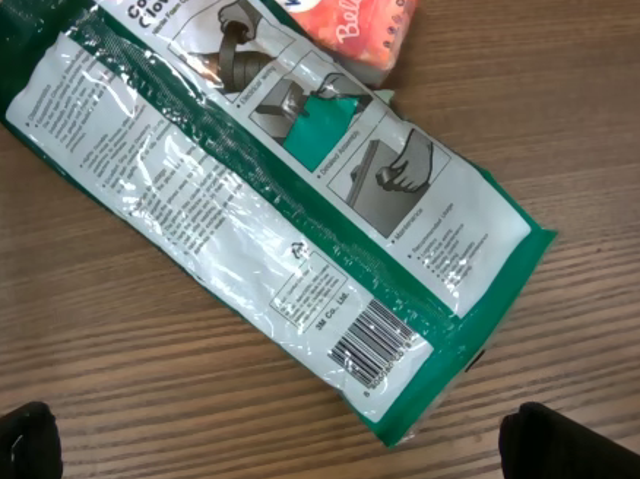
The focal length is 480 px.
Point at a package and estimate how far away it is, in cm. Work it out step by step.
Location: (363, 243)
Edges: (173, 257), (333, 64)
Span in the image = √((333 − 173)² + (257 − 64)²) = 251 px
True span ≈ 11.9 cm
Distance = focal length × true span ÷ span in the image = 480 × 11.9 ÷ 251 = 22.8 cm
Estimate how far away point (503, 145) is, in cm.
28.4
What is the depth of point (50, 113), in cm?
22.2
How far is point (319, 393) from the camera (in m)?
0.260
